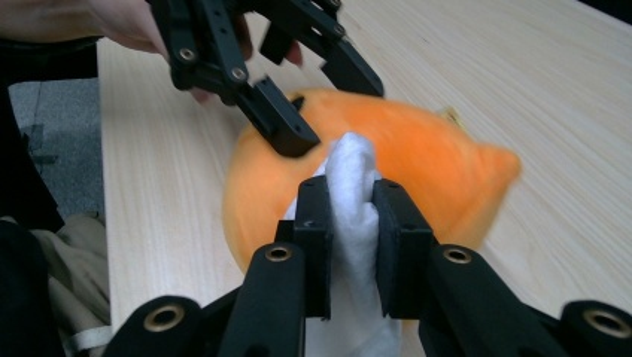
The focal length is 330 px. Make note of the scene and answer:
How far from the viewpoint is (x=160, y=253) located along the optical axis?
201mm

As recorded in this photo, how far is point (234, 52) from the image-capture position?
0.146 meters

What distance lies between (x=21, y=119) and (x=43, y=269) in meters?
1.357

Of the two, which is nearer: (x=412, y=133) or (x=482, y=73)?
(x=412, y=133)

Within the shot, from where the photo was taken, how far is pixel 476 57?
0.346 metres

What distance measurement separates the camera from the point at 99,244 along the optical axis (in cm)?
31.6

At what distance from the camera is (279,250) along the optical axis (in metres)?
0.069

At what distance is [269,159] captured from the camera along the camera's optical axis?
14.6cm

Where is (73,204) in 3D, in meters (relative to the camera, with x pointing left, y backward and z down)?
(0.758, -1.008, 0.082)

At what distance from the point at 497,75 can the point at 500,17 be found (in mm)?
136

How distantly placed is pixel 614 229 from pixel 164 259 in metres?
0.295

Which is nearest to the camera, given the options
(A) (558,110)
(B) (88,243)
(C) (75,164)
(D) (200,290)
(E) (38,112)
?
(D) (200,290)

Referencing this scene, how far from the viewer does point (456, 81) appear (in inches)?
12.55

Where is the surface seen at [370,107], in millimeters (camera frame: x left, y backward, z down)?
(-25, -150, -33)

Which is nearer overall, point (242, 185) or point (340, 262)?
point (340, 262)

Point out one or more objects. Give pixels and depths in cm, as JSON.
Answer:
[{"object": "bunched white wipe", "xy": [355, 201], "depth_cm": 8.8}]

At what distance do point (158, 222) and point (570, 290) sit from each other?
0.259 metres

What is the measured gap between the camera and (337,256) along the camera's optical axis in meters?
0.086
